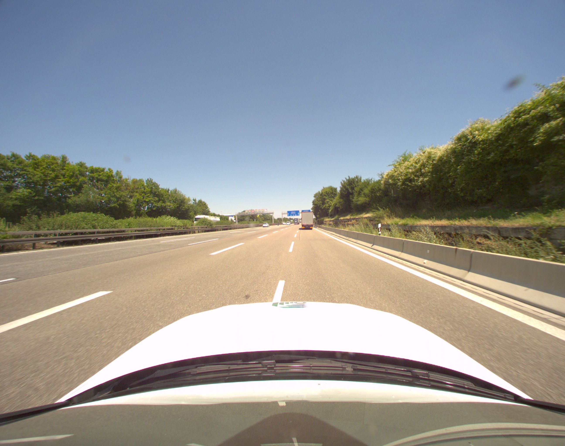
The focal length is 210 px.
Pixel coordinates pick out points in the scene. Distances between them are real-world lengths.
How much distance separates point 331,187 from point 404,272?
53.8m

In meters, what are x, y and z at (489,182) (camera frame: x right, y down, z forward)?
(8.05, -1.53, 8.38)

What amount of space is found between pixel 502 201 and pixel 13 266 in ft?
61.4

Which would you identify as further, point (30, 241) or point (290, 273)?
point (30, 241)

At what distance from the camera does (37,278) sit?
6166 mm

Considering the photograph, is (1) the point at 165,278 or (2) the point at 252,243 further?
(2) the point at 252,243

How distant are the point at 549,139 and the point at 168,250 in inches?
641

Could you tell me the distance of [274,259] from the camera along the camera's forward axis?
9.20 meters

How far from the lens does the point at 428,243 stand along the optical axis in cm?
817

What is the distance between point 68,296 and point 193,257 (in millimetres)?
5132

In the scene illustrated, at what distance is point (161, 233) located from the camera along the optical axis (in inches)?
972

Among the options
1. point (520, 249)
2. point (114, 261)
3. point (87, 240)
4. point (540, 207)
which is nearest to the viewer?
point (520, 249)

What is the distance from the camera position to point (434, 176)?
37.3ft

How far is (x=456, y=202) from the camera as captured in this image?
10.4 m

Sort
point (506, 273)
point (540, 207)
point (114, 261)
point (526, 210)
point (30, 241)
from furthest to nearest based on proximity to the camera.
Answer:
point (30, 241), point (114, 261), point (526, 210), point (540, 207), point (506, 273)

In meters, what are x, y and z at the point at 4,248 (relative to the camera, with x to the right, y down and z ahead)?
(-15.89, 1.49, 11.92)

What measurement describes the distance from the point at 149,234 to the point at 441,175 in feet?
92.5

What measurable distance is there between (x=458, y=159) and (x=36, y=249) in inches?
956

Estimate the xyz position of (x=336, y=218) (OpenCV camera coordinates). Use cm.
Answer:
(915, -67, 3850)

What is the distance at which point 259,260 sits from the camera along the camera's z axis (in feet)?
29.4

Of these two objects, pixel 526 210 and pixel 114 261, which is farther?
pixel 114 261

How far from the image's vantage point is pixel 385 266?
24.2ft

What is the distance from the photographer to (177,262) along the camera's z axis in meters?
8.64
